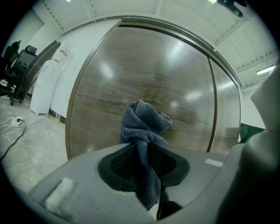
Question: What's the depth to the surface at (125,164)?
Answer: 7.1 cm.

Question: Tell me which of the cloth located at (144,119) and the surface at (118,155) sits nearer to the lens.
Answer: The surface at (118,155).

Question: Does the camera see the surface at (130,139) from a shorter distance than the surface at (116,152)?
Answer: No.

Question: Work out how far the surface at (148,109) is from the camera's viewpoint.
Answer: 9.9 cm.

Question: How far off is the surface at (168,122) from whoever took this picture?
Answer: 10.1 cm.

